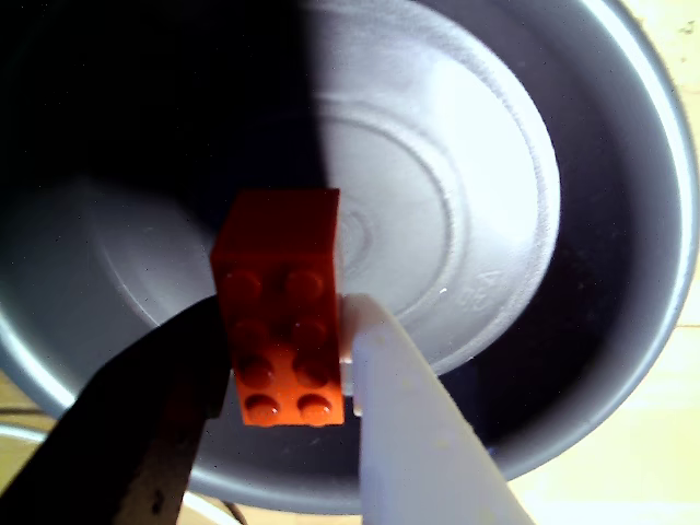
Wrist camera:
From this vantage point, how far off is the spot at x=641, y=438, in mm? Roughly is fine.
200 mm
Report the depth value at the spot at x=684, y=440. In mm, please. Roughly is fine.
191 mm
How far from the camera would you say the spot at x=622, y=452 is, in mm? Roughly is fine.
198 mm
